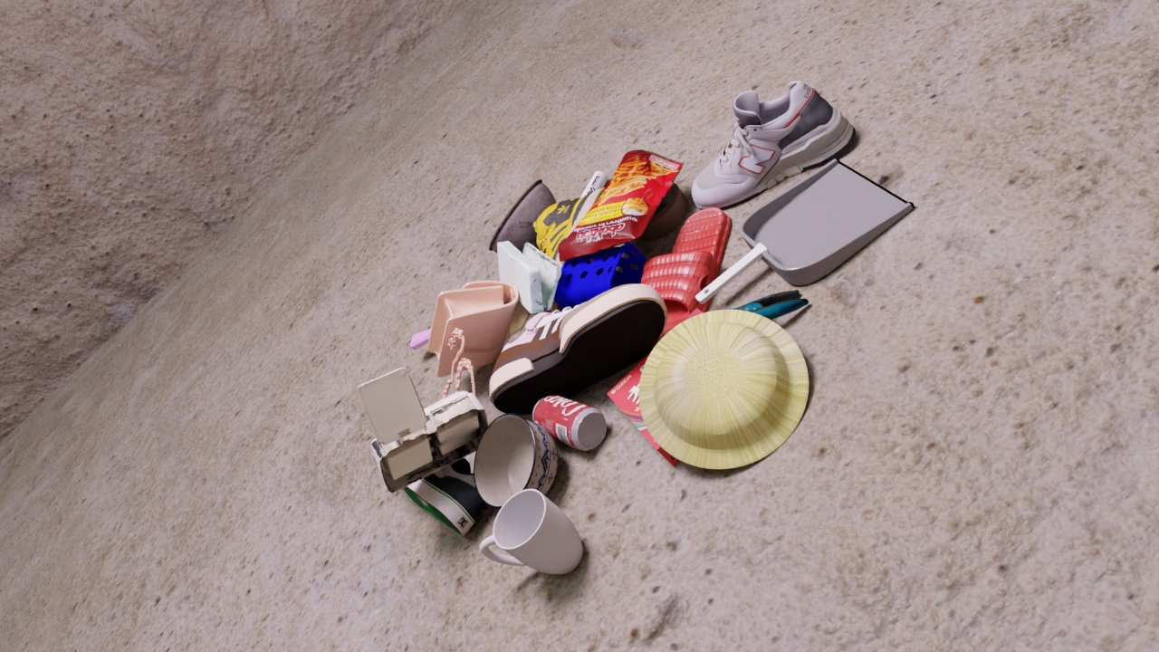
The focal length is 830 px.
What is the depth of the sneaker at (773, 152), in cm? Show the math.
Opposite edges: (692, 199), (850, 123)
Actual span across the line of sight ≈ 23.7 cm
Span in pixels = √((850 − 692)² + (199 − 123)²) = 175 px
Depth = focal length × actual span ÷ span in pixels = 830 × 23.7 ÷ 175 = 112.4 cm
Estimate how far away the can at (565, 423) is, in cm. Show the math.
Opposite edges: (533, 409), (606, 435)
Actual span across the line of sight ≈ 9.7 cm
Span in pixels = √((606 − 533)² + (435 − 409)²) = 77 px
Depth = focal length × actual span ÷ span in pixels = 830 × 9.7 ÷ 77 = 104.6 cm
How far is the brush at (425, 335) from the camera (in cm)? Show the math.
Opposite edges: (409, 346), (527, 316)
Actual span across the line of sight ≈ 20.0 cm
Span in pixels = √((527 − 409)² + (346 − 316)²) = 122 px
Depth = focal length × actual span ÷ span in pixels = 830 × 20.0 ÷ 122 = 136.1 cm
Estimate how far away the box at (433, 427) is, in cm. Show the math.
Opposite edges: (373, 455), (483, 407)
Actual span across the line of sight ≈ 14.7 cm
Span in pixels = √((483 − 373)² + (455 − 407)²) = 120 px
Depth = focal length × actual span ÷ span in pixels = 830 × 14.7 ÷ 120 = 101.7 cm
